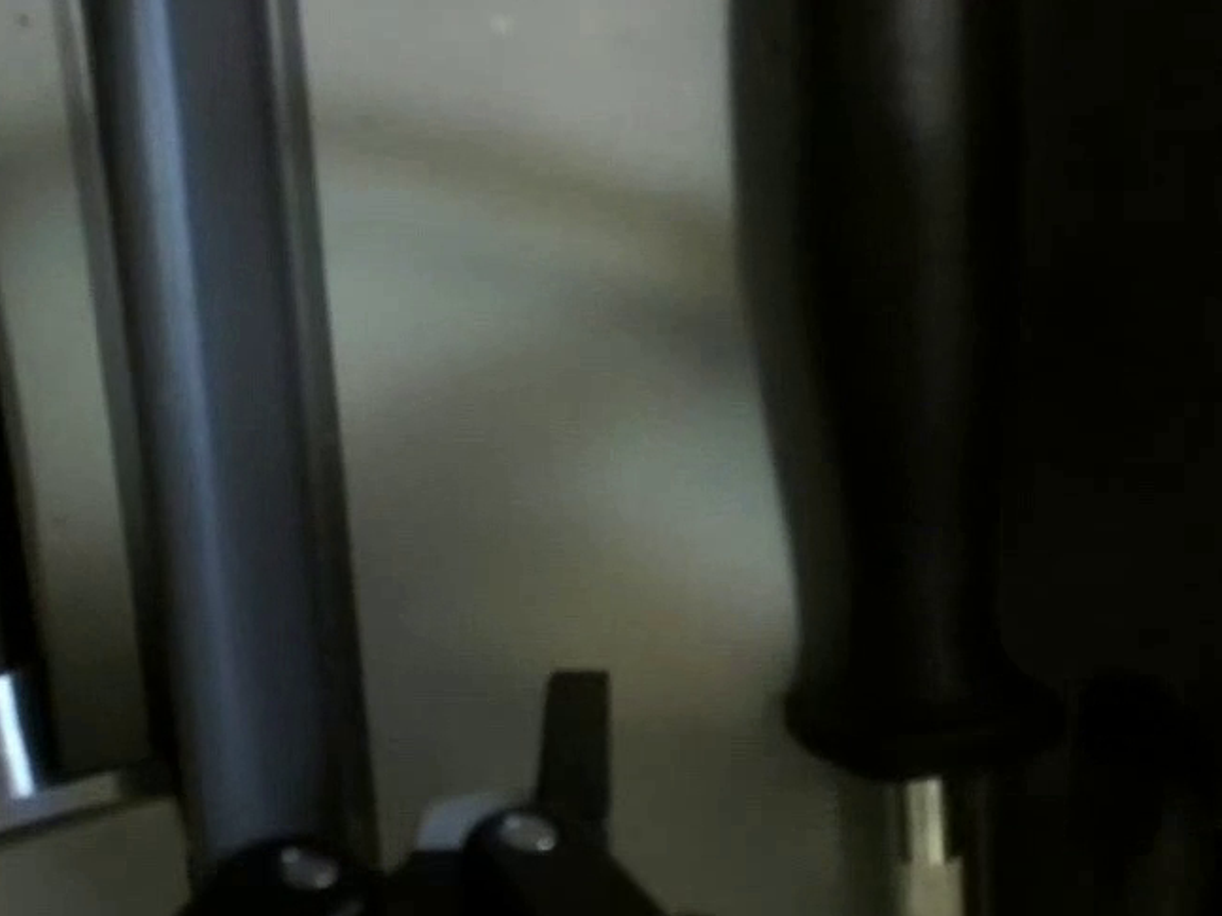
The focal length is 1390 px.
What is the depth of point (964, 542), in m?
0.167
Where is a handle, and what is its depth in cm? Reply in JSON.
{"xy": [869, 0], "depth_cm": 15.1}
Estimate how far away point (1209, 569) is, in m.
0.158
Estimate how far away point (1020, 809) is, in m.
0.181
